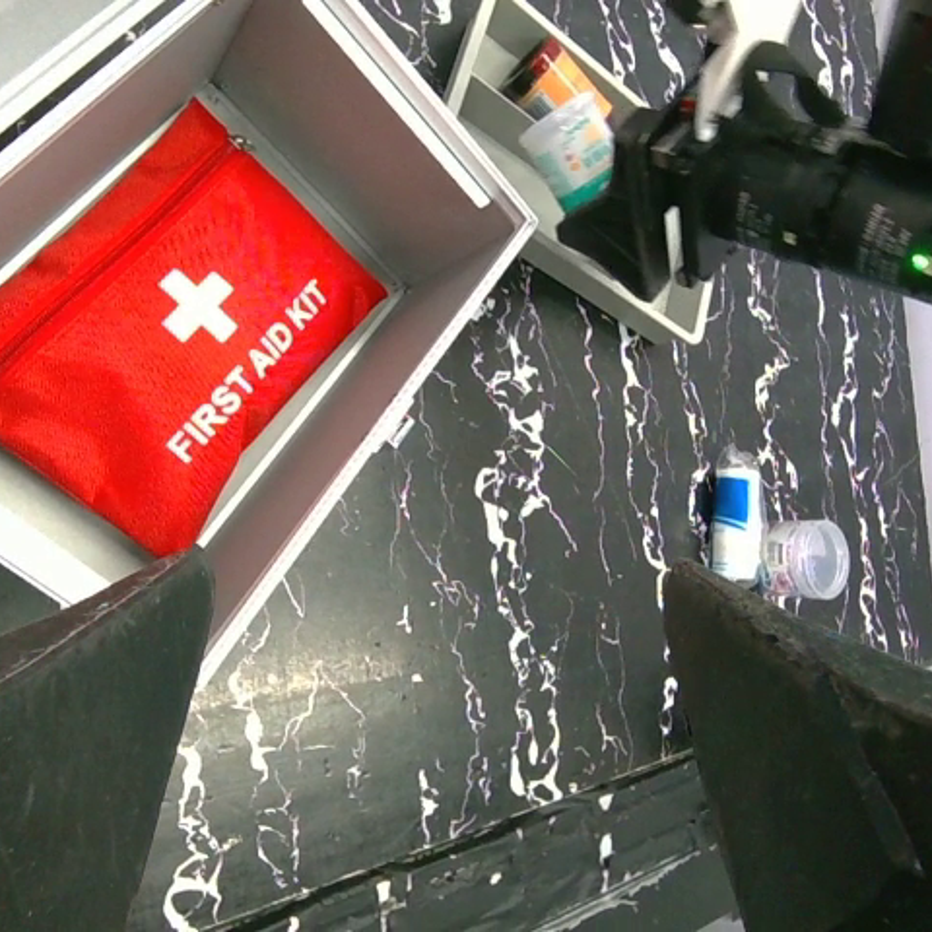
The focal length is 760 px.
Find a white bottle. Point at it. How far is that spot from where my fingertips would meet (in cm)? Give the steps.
Where the fingertips would meet: at (432, 568), depth: about 14.9 cm
White bottle: at (738, 525), depth: about 55.6 cm
Forward = object depth - fingertip depth = 55.6 - 14.9 = 40.7 cm
Right of the fingertips: about 21.9 cm
Down from the fingertips: about 2.0 cm
Total distance = sqrt(forward^2 + right^2 + down^2) = sqrt(40.7^2 + 21.9^2 + 2.0^2) = 46.3 cm
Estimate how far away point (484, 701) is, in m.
0.459
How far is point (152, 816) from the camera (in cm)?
12.0
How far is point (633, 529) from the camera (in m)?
0.535
